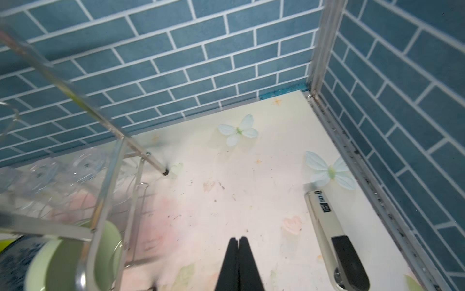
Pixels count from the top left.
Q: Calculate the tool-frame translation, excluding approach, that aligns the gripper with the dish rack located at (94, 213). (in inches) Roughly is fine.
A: 8 to the left, 3 down
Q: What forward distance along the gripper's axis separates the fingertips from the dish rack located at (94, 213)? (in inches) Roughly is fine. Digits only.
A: 4
